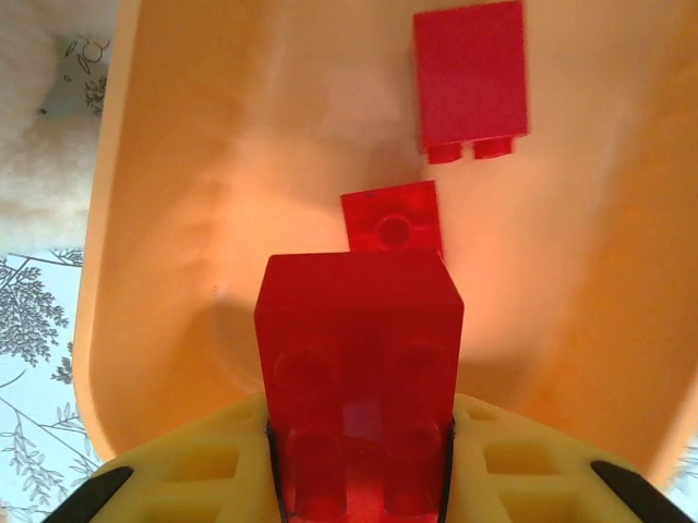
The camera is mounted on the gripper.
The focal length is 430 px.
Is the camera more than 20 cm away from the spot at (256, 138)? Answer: no
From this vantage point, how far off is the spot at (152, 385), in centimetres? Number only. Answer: 13.9
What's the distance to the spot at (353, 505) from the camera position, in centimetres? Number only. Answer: 7.5
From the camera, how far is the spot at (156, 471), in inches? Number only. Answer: 2.4
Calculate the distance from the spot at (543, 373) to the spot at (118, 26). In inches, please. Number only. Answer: 6.9
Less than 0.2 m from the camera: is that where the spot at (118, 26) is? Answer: yes
